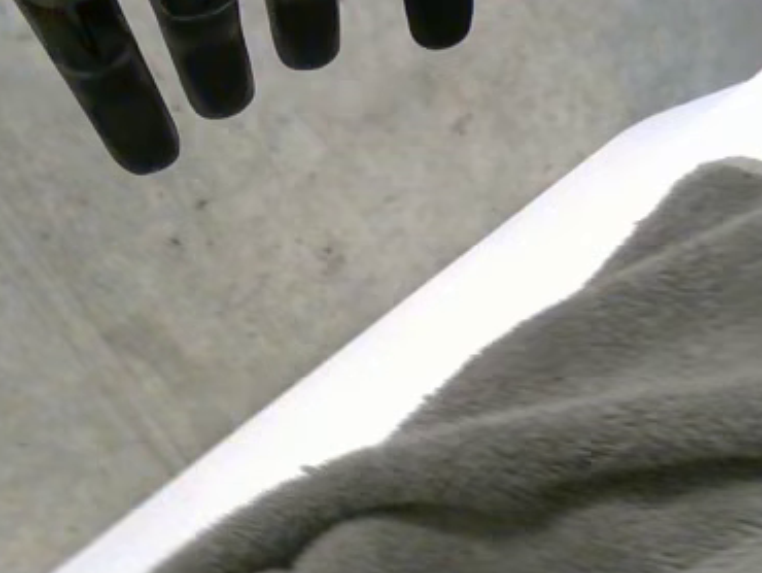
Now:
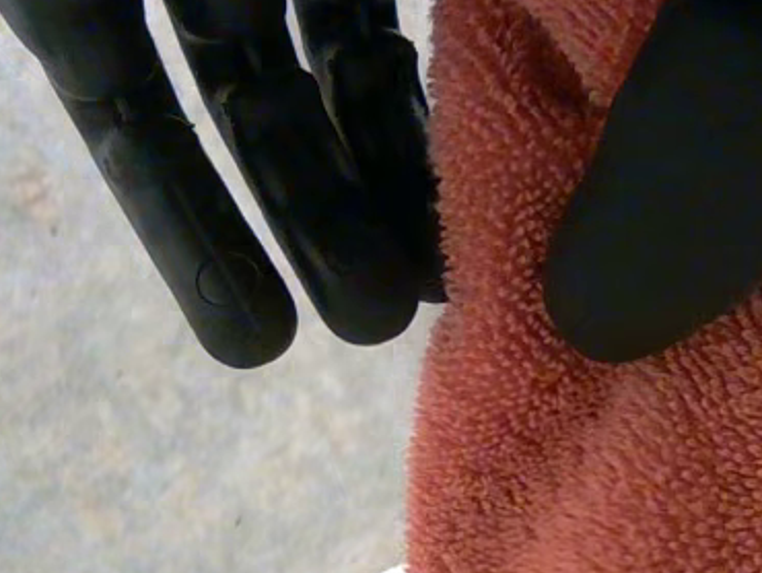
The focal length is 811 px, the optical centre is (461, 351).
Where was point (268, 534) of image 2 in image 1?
out of view
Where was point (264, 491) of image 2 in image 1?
out of view
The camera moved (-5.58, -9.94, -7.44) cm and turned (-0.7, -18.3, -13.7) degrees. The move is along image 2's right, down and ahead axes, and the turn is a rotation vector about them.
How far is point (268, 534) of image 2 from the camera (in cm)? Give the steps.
Same point in image 1: out of view, so can't triangulate
Depth ≈ 69.2 cm
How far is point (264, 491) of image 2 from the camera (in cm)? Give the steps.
Same point in image 1: out of view, so can't triangulate
Depth ≈ 68.9 cm
